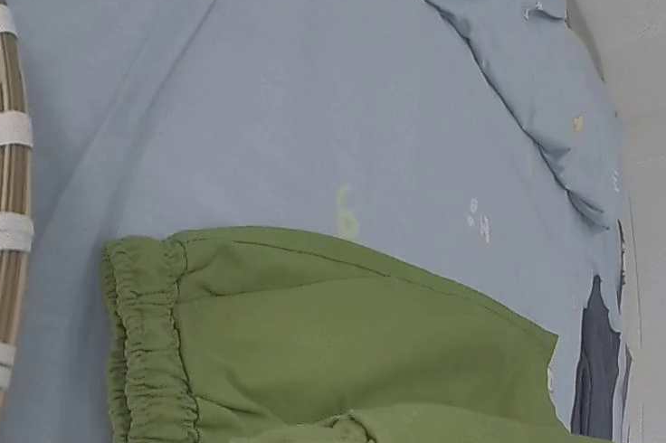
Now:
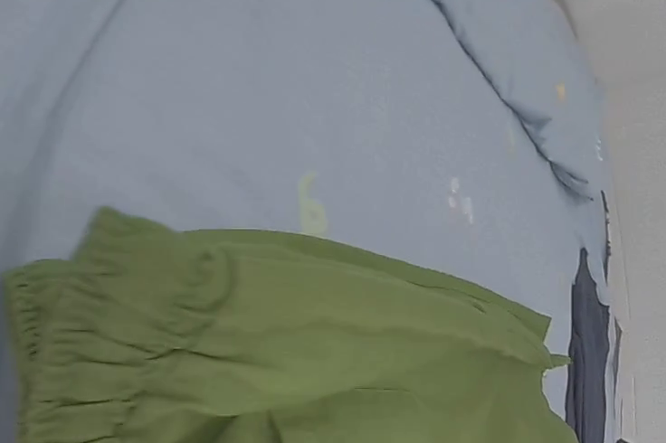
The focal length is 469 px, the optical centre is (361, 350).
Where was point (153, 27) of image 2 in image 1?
[225, 54]
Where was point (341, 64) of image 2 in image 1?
[378, 93]
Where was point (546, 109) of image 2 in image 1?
[564, 140]
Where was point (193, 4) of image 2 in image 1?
[257, 37]
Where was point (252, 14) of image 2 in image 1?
[305, 46]
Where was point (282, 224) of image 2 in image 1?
[323, 227]
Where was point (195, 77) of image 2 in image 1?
[257, 98]
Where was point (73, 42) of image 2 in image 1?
[163, 62]
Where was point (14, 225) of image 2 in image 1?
[114, 205]
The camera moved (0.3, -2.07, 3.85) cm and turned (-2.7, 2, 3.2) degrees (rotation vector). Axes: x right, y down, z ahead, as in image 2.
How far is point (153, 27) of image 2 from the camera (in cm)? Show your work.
Same point in image 1: (225, 54)
Lens distortion: too large to triangulate
Depth ~ 17.6 cm
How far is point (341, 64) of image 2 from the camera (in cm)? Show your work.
Same point in image 1: (378, 93)
Lens distortion: too large to triangulate
Depth ~ 28.4 cm
